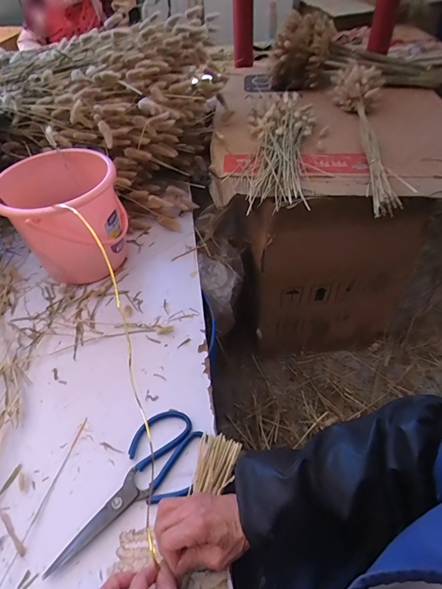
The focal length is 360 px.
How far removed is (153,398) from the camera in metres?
0.538

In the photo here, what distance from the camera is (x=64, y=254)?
64.5 centimetres

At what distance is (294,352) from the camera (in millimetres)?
1055

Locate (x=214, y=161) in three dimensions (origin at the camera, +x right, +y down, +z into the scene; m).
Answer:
(-0.014, -0.296, 0.793)

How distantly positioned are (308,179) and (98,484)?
61.5 centimetres

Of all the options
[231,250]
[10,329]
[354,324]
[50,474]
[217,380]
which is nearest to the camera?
[50,474]

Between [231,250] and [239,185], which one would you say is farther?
[231,250]

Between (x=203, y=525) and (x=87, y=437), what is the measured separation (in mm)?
230

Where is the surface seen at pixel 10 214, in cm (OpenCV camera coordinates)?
(-34.0, -13.0, 57.6)

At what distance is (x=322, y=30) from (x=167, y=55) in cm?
41.7

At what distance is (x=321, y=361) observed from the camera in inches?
41.94

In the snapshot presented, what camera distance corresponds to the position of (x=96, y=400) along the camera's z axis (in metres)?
0.541

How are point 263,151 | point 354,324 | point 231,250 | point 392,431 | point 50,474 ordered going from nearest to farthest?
point 392,431
point 50,474
point 263,151
point 231,250
point 354,324

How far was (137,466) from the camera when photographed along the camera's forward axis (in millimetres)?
464

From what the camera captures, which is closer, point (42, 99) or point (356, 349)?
point (42, 99)

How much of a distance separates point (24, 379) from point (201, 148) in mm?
652

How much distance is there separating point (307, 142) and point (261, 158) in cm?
12.6

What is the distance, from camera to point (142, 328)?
625 mm

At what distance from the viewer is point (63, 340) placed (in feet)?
2.035

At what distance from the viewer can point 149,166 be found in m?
0.840

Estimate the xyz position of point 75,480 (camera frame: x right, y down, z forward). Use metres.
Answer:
(-0.190, 0.242, 0.466)

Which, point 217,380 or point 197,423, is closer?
point 197,423

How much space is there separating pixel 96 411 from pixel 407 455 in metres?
0.409
